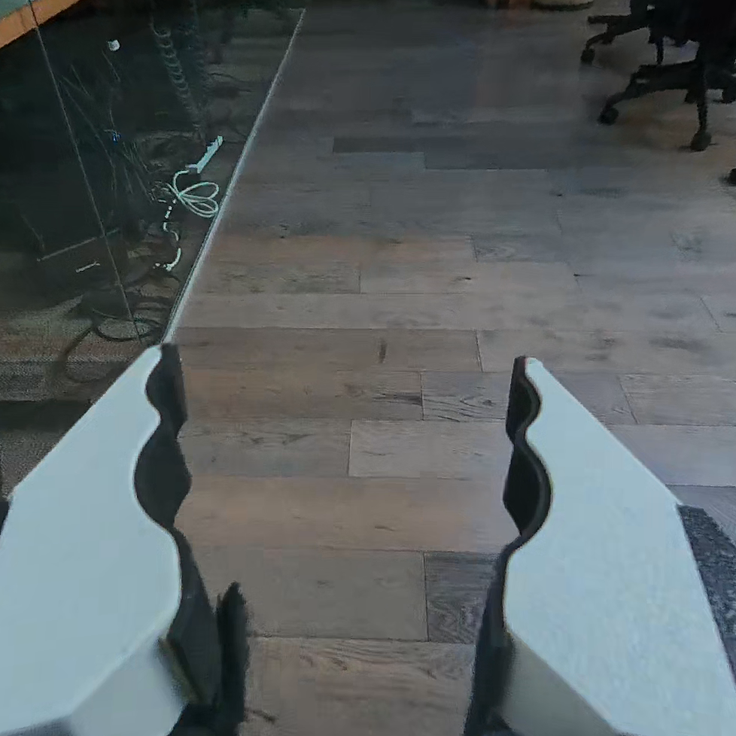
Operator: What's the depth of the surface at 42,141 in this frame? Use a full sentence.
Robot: The surface at 42,141 has a depth from the camera of 1057 millimetres.
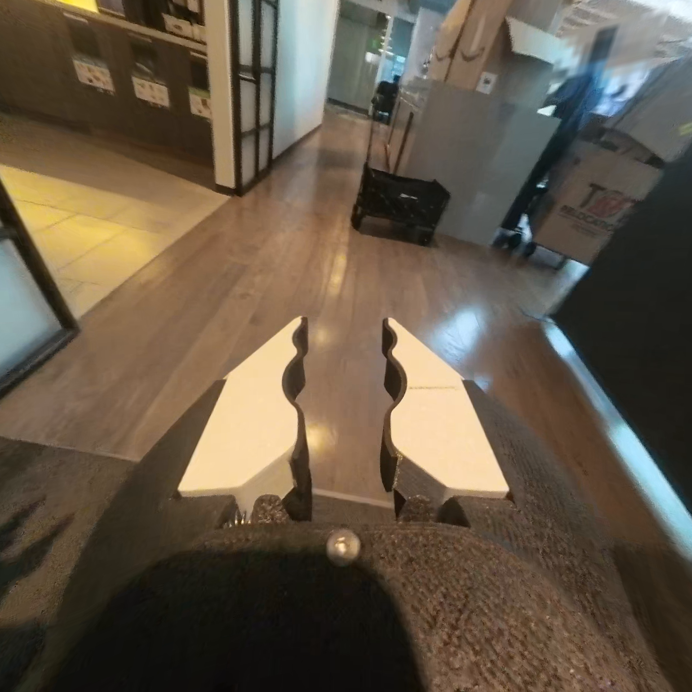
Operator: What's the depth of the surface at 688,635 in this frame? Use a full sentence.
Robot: The surface at 688,635 has a depth from the camera of 887 millimetres.
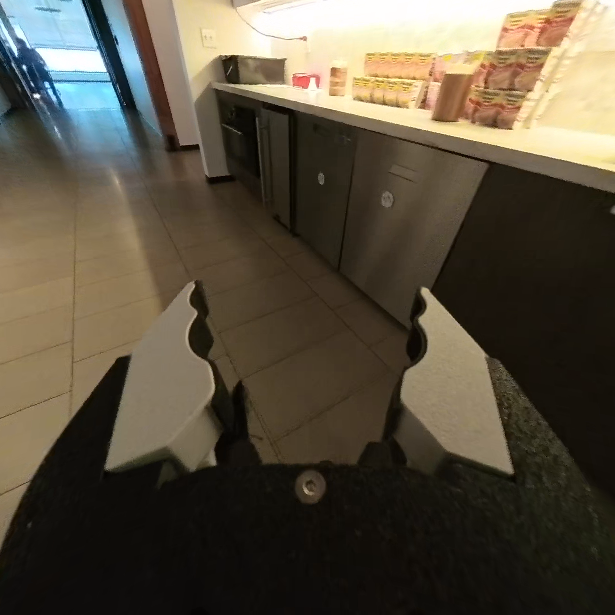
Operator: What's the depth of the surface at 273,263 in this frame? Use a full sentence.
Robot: The surface at 273,263 has a depth from the camera of 1791 millimetres.
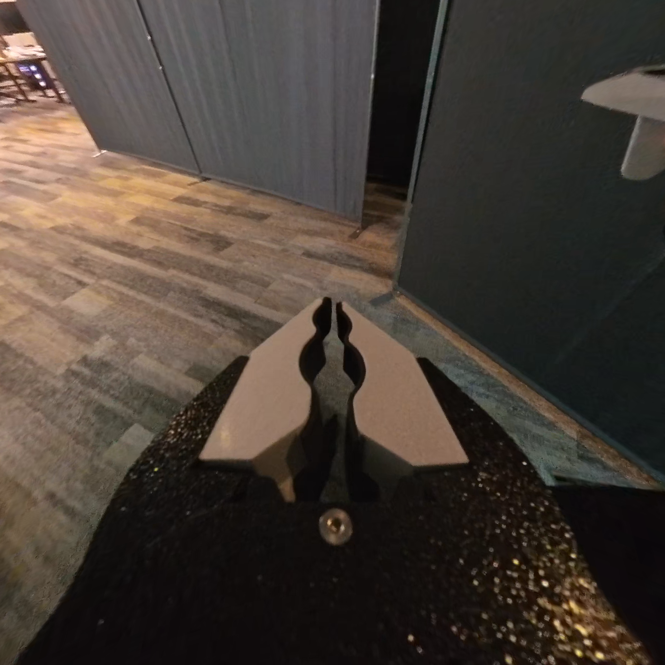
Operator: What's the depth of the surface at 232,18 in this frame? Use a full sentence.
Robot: The surface at 232,18 has a depth from the camera of 1636 millimetres.
